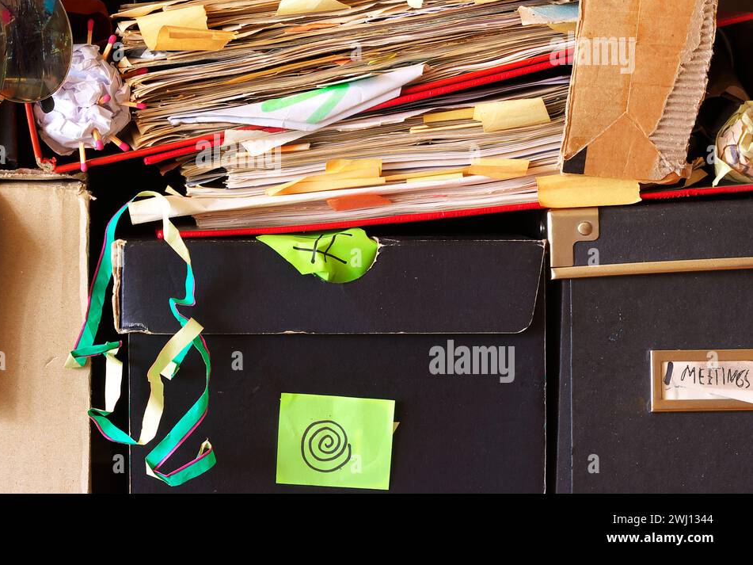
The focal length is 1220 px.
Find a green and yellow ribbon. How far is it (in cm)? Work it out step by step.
Position in the image: (155, 370)
Edges: (124, 205), (172, 486)
Size in pixels = √((172 - 124)² + (486 - 205)²) = 285 px
Actual size ≈ 18.6 cm
Distance from the camera = focal length × actual size / size in pixels = 1220 × 18.6 / 285 = 79.6 cm
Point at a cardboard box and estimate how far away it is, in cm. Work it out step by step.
Position in the image: (350, 358)
Edges: (127, 342), (544, 370)
Size in pixels = √((544 - 127)² + (370 - 342)²) = 418 px
Actual size ≈ 27.7 cm
Distance from the camera = focal length × actual size / size in pixels = 1220 × 27.7 / 418 = 80.8 cm
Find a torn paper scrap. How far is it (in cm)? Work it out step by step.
Position in the image: (313, 104)
Edges: (170, 122), (420, 74)
Size in pixels = √((420 - 170)² + (122 - 74)²) = 255 px
Actual size ≈ 16.6 cm
Distance from the camera = focal length × actual size / size in pixels = 1220 × 16.6 / 255 = 79.4 cm
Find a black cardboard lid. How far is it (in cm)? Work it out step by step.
Position in the image: (334, 308)
Edges: (115, 287), (541, 287)
Size in pixels = 541 - 115 = 426 px
Actual size ≈ 28.1 cm
Distance from the camera = focal length × actual size / size in pixels = 1220 × 28.1 / 426 = 80.5 cm
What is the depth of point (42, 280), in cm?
82.8
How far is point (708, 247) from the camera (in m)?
0.786
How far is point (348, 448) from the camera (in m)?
0.811
